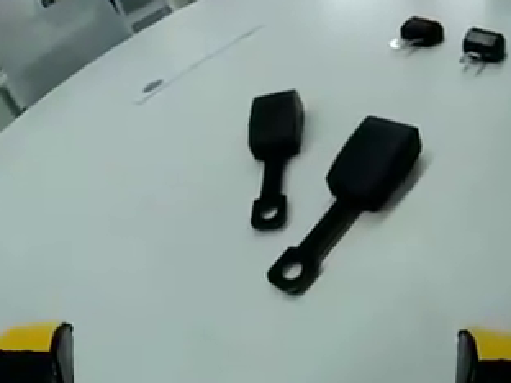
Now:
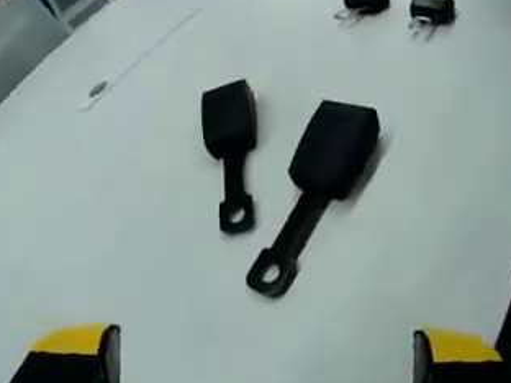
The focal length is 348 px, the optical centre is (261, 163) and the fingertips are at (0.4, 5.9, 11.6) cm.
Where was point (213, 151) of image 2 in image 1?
[256, 153]
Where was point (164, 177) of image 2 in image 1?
[204, 172]
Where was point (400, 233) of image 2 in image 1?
[428, 248]
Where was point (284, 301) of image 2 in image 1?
[304, 300]
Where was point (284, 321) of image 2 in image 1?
[299, 320]
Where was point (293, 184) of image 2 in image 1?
[329, 191]
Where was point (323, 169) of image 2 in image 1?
[359, 180]
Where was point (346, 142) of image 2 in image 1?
[385, 157]
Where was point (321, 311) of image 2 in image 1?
[339, 314]
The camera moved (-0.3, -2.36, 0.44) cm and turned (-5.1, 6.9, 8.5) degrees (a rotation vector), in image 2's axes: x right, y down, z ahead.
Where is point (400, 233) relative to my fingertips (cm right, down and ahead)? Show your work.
Same point in image 1: (428, 248)
Lens distortion: noticeable, but triangulation still works here
With the camera's turn undone = (428, 248) rotated by (5.1, -6.9, -8.5) degrees = (385, 192)
Parallax in y = 192 - 233 = -41 px
Pixels from centre = 192 - 163 = 29 px
Depth = (focal length · move down - pixels from centre · move ahead) / parallax = (348 · (-2.36) - 29 · 0.44) / (-41) = (-821.28 - 12.76) / (-41) = -834.04 / (-41) = 20.3 cm
Right of the camera ≈ 8.7 cm
Down from the camera ≈ 4.3 cm
Offset = (right, down, depth) - fingertips = (8.7, 4.3, 20.3) - (0.4, 5.9, 11.6) = (8.3, -1.6, 8.7) cm
Between the fingers? no
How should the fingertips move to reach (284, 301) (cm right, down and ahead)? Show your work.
Same point in image 1: (304, 300)
Lens distortion: small
With the camera's turn undone = (304, 300) rotated by (5.1, -6.9, -8.5) degrees = (278, 260)
Parallax in y = 260 - 301 = -41 px
Pixels from centre = 260 - 163 = 97 px
Depth = (focal length · move down - pixels from centre · move ahead) / parallax = (348 · (-2.36) - 97 · 0.44) / (-41) = (-821.28 - 42.68) / (-41) = -863.96 / (-41) = 21.1 cm
Right of the camera ≈ 1.5 cm
Down from the camera ≈ 8.9 cm
Offset = (right, down, depth) - fingertips = (1.5, 8.9, 21.1) - (0.4, 5.9, 11.6) = (1.1, 3.0, 9.5) cm
Between the fingers? no
